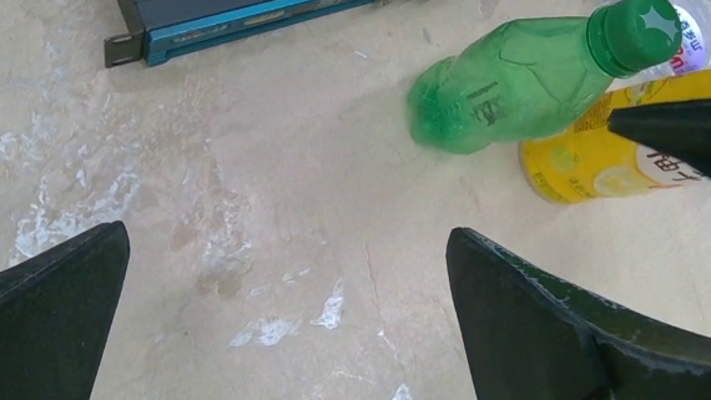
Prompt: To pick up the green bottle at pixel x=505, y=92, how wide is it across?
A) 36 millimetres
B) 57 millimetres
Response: B

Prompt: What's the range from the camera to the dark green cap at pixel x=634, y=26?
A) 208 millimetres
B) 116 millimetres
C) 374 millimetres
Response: A

